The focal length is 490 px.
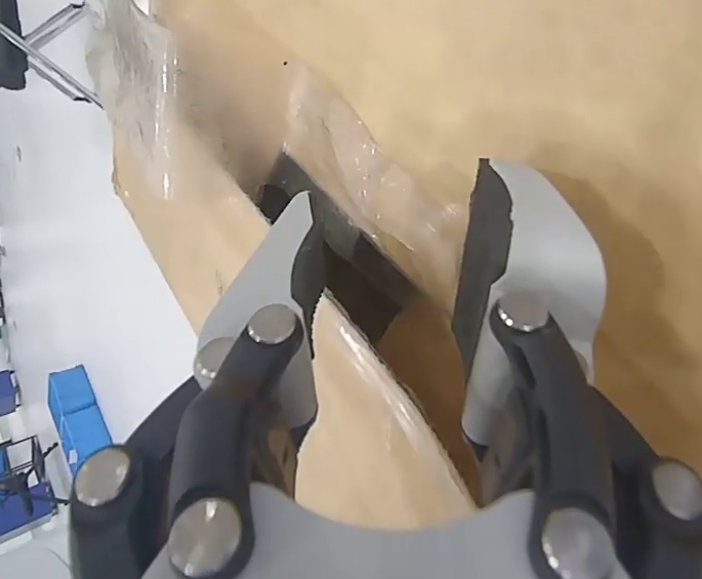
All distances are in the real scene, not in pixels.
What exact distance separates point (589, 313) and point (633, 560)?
0.039 metres

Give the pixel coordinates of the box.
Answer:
(634, 90)

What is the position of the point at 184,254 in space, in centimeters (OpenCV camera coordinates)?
(-7.6, -1.6, 23.2)

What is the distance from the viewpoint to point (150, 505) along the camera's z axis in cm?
7.4

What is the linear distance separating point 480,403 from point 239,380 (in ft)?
0.135

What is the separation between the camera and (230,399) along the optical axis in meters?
0.078

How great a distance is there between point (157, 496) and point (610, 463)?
0.062 m

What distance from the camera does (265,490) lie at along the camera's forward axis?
0.229 ft

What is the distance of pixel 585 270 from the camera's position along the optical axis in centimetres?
8.6

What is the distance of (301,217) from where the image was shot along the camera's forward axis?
0.376 ft

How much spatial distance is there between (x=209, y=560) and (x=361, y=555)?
17mm

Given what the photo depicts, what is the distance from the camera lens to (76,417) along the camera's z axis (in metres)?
3.217

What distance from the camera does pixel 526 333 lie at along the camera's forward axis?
3.19 inches

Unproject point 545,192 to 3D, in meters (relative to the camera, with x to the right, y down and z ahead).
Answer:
(0.039, -0.019, 0.095)

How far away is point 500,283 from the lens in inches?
3.55
